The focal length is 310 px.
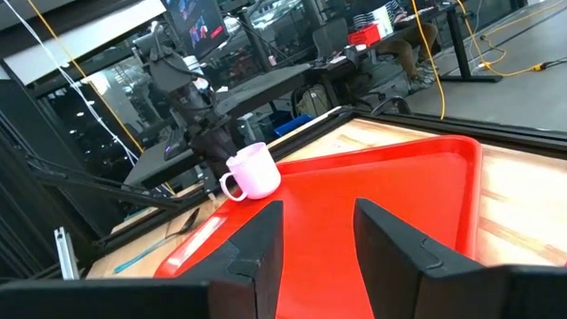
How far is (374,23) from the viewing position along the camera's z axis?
7.694 feet

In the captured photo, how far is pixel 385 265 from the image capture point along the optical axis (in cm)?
7.4

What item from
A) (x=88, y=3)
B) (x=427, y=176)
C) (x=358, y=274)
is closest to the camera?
(x=358, y=274)

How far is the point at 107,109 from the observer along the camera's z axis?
127.46 inches

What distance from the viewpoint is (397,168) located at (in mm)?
490

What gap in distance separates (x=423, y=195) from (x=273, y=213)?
1.195 ft

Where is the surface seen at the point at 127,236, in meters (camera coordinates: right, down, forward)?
(-0.371, 0.183, 0.733)

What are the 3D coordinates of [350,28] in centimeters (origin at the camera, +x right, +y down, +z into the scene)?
(58.6, -115.1, 267.7)

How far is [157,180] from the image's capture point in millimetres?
1041

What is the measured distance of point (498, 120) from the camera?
84.32 inches

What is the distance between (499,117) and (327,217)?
231.1 centimetres

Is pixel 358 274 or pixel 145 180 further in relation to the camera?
pixel 145 180

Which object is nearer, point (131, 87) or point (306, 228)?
point (306, 228)

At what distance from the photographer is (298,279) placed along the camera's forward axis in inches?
14.37

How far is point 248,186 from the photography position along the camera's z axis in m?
0.596

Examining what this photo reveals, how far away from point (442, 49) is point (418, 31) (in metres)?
1.020

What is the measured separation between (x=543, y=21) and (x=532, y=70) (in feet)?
5.051

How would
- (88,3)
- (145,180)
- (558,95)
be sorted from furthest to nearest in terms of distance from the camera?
(88,3) > (558,95) > (145,180)

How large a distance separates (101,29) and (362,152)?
3227 millimetres

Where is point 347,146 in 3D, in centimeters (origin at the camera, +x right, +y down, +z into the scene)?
(13.7, -2.9, 65.9)

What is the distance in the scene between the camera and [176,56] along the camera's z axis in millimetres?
519

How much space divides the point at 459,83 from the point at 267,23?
214.5 cm

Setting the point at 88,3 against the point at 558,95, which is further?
the point at 88,3
